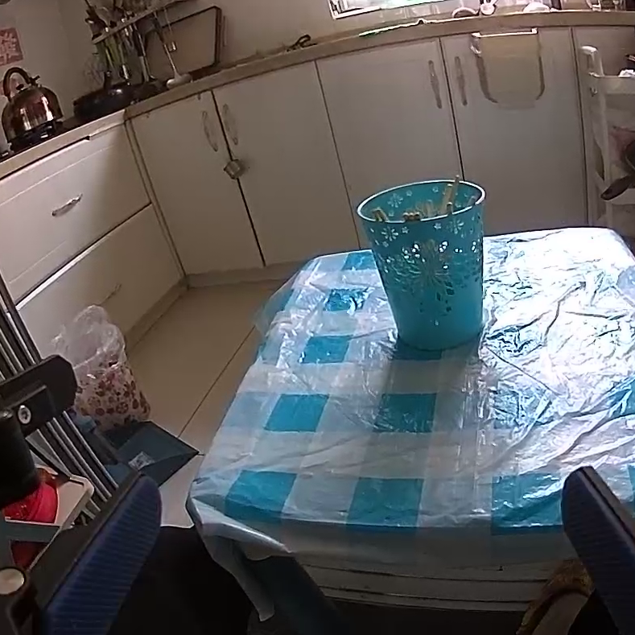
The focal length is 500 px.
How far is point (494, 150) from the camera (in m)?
1.304
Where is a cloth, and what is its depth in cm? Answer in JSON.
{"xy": [355, 443], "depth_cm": 43.8}
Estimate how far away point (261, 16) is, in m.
1.659
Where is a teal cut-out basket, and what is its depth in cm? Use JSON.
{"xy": [426, 261], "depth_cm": 47.1}
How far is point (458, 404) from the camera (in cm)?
45.5
